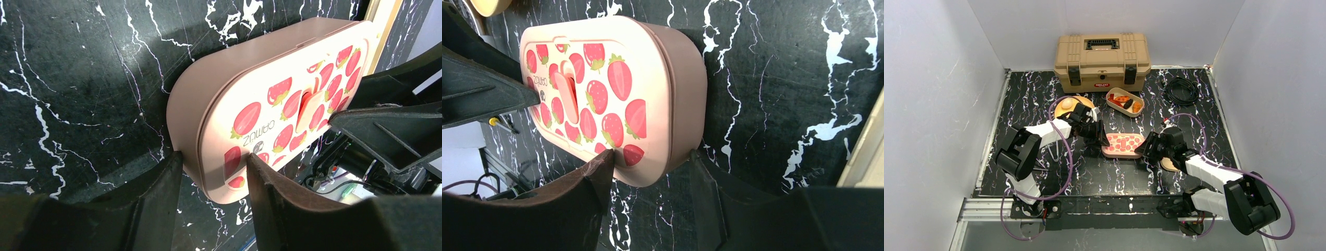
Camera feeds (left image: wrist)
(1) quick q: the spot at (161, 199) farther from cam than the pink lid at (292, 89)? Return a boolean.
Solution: false
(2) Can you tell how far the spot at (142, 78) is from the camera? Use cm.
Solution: 13.0
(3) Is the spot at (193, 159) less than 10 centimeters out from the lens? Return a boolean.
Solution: false
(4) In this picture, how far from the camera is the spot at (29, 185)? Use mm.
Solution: 116
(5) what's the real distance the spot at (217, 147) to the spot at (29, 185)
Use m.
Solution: 0.100
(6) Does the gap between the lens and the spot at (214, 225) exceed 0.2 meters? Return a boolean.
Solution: true
